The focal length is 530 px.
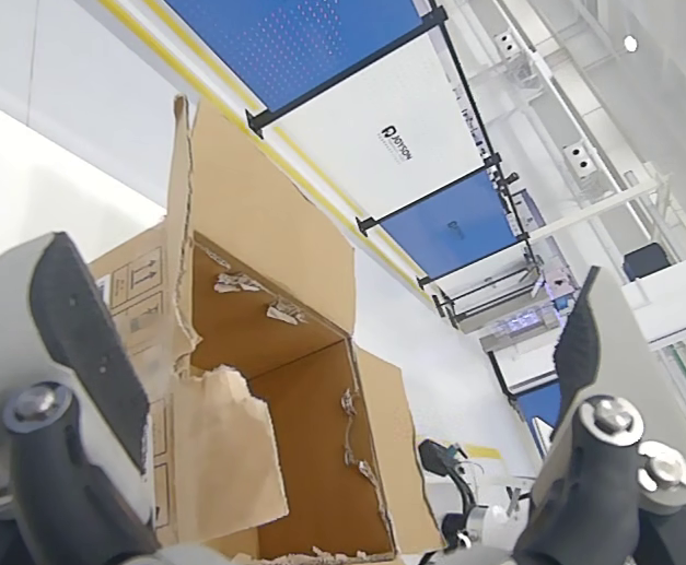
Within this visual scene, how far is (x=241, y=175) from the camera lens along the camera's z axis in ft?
1.556

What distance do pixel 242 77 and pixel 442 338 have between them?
3442 millimetres

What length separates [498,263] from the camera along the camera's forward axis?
5.567 m

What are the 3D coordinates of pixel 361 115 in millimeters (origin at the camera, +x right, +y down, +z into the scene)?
(113, -987, 3029)

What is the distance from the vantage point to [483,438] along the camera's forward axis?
16.011 ft

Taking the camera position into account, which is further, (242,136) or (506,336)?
(506,336)

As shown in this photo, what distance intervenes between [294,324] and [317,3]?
219.7 cm

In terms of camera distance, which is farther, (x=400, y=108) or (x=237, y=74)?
(x=400, y=108)

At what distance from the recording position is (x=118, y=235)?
0.576 m

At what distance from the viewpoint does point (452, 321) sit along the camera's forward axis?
6044 mm

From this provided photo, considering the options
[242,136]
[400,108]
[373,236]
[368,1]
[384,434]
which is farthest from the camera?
[373,236]

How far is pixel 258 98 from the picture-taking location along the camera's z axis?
2745mm

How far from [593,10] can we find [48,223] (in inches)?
387.36

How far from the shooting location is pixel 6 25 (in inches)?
55.39

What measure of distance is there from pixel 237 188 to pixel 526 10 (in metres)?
9.512

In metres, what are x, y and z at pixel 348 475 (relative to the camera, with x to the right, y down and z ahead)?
(0.006, 0.206, 0.567)

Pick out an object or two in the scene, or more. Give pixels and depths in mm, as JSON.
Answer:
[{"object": "box", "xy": [268, 352], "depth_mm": 611}]

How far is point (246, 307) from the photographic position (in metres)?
0.519
